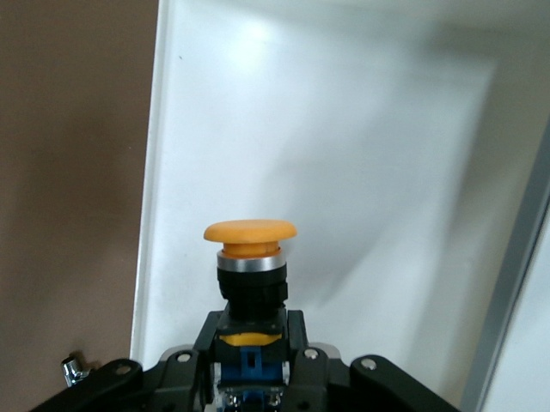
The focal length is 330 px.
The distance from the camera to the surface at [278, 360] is 12 centimetres.
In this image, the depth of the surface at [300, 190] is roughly 24 centimetres.
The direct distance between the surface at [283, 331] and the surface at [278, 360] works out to 1 centimetre.
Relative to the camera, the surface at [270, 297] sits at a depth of 13 centimetres.
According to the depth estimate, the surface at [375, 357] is 11 centimetres from the camera.
